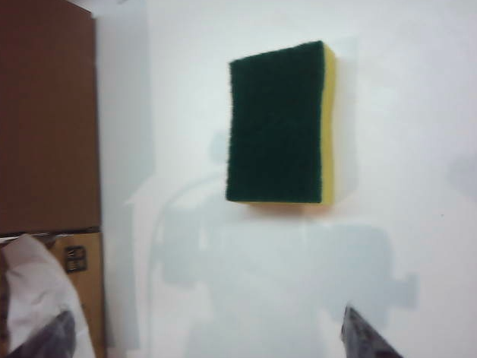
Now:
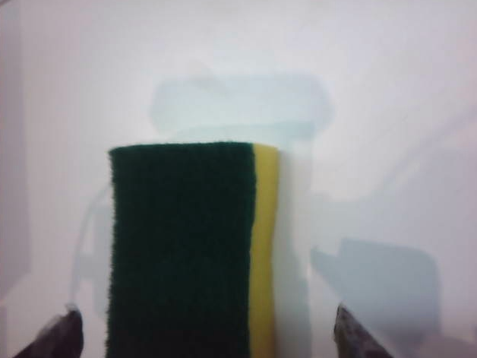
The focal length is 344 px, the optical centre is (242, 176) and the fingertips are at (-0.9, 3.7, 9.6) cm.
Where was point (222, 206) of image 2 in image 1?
[303, 81]
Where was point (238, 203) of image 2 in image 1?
[314, 77]
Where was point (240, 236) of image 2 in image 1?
[315, 97]
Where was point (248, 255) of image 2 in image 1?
[321, 107]
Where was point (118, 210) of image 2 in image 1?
[235, 99]
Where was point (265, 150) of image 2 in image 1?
[329, 48]
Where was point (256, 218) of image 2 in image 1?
[325, 86]
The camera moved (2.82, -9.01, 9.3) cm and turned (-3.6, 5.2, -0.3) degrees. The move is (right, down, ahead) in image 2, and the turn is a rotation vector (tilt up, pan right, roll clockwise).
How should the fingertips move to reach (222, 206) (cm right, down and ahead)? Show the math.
Same point in image 1: (303, 81)
Lens distortion: small
Without the rotation = (303, 81) rotated by (3.6, -5.2, 0.3) degrees = (273, 59)
Disparity in y = 59 - 206 = -147 px
Pixels from centre = 59 - 176 = -117 px
Depth = (focal length * move down - pixels from centre * move ahead) / disparity = (344 * (-9.01) - (-117) * 9.3) / (-147) = (-3099.44 - (-1088.1)) / (-147) = -2011.34 / (-147) = 13.7 cm
Right of the camera = (x - centre x) * depth / focal length = (222 - 242) * 13.7 / 344 = -0.8 cm
Down from the camera = (y - centre y) * depth / focal length = (206 - 176) * 13.7 / 344 = 1.2 cm
From the fingertips = (right, down, depth) - fingertips = (-0.8, 1.2, 13.7) - (-0.9, 3.7, 9.6) = (0.1, -2.5, 4.1) cm
Would the fingertips close on that exact spot? no
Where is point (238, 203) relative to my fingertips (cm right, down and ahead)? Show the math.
Same point in image 1: (314, 77)
Lens distortion: small
Without the rotation = (314, 77) rotated by (3.6, -5.2, 0.3) degrees = (284, 55)
Disparity in y = 55 - 203 = -148 px
Pixels from centre = 55 - 176 = -121 px
Depth = (focal length * move down - pixels from centre * move ahead) / disparity = (344 * (-9.01) - (-121) * 9.3) / (-148) = (-3099.44 - (-1125.3)) / (-148) = -1974.14 / (-148) = 13.3 cm
Right of the camera = (x - centre x) * depth / focal length = (238 - 242) * 13.3 / 344 = -0.2 cm
Down from the camera = (y - centre y) * depth / focal length = (203 - 176) * 13.3 / 344 = 1.0 cm
From the fingertips = (right, down, depth) - fingertips = (-0.2, 1.0, 13.3) - (-0.9, 3.7, 9.6) = (0.7, -2.7, 3.7) cm
Would the fingertips close on that exact spot? no
